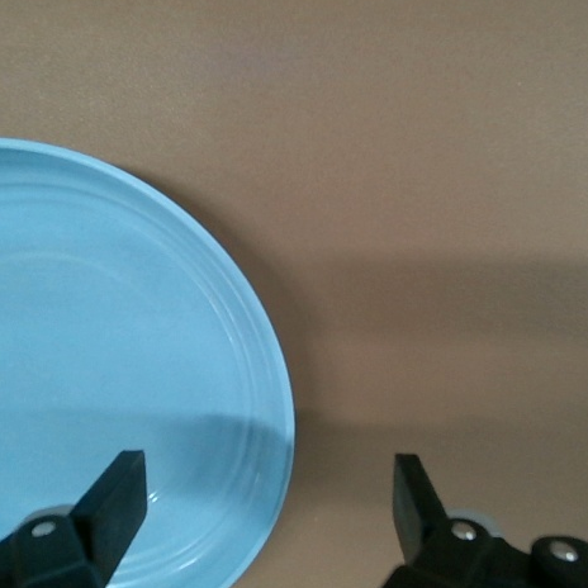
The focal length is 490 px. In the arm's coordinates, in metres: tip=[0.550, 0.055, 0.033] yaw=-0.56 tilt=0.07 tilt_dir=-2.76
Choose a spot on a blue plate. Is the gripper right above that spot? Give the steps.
Blue plate: pixel (79, 327)
Going straight down, the gripper lands at: (278, 445)
Gap right in the picture ≈ -0.079 m
Gap up in the picture ≈ 0.041 m
Picture right, in the arm's axes = (cos(yaw), sin(yaw)) = (cos(-0.56), sin(-0.56)) = (0.847, -0.531)
Picture up, in the arm's axes = (-sin(yaw), cos(yaw)) = (0.531, 0.847)
Move = gap right × picture right + gap up × picture up = -0.079 × (0.847, -0.531) + 0.041 × (0.531, 0.847) = (-0.045, 0.077) m
Target = tip + move = (0.550, 0.055) + (-0.045, 0.077) = (0.505, 0.132) m
Length of the move = √((-0.045)² + 0.077²) = 0.089 m
Lined up (within 0.02 m)? 0.089 ≥ 0.02, so no
